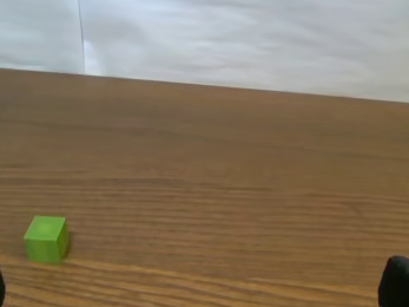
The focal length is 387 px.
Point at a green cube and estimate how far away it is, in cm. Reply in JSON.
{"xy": [45, 240], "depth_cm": 30.4}
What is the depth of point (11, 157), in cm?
43.8
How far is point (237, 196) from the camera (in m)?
0.40
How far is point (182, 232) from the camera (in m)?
0.35
